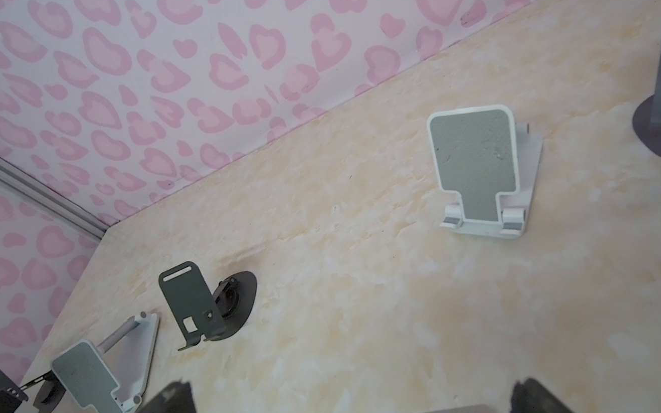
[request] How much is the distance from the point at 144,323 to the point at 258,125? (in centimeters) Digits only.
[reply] 35.7
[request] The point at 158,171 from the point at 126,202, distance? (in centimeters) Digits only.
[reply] 14.7
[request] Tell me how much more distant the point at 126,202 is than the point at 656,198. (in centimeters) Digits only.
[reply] 59.1
